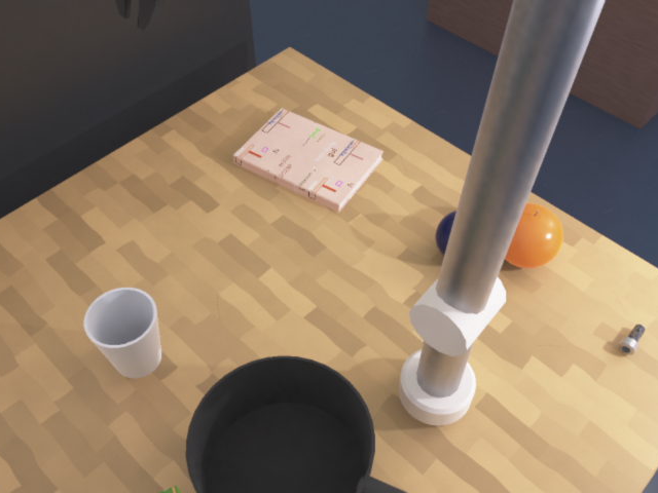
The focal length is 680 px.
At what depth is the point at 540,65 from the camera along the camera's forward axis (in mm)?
376

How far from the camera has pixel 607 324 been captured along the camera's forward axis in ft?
2.629

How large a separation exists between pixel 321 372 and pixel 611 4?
5.264 ft

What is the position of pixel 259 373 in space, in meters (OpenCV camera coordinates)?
(-0.069, 0.126, 0.678)

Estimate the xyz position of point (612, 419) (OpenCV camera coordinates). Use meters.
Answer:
(0.301, 0.184, 0.727)

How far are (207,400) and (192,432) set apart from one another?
33 millimetres

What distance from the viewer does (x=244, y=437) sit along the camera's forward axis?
2.328 feet

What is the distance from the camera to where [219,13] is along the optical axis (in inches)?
44.59

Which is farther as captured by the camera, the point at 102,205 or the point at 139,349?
the point at 102,205

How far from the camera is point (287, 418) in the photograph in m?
0.722

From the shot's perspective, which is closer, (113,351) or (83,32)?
(113,351)

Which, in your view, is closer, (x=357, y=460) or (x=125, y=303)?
(x=357, y=460)

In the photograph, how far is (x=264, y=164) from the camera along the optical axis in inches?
37.14

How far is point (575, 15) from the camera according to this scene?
350 mm

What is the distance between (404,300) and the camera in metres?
0.822

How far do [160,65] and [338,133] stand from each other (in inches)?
13.18

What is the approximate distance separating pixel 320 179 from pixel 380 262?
0.152 metres
